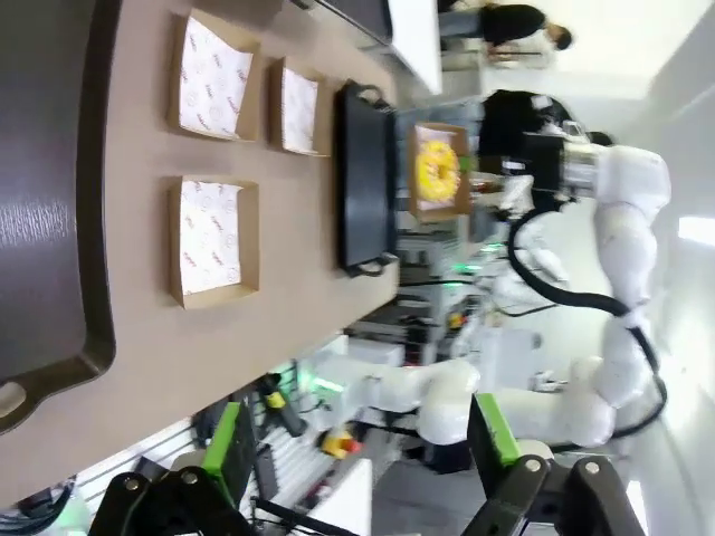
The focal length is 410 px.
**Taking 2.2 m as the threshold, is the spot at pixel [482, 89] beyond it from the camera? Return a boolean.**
True

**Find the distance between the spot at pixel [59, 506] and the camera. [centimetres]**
Its depth is about 36.0 cm.

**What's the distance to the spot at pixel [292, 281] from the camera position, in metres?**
About 0.635 m.

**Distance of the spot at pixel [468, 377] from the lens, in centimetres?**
Estimated at 91.0 cm.

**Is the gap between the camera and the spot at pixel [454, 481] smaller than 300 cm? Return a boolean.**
False

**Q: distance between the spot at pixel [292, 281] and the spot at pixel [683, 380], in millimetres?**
I'd say 3555 mm.

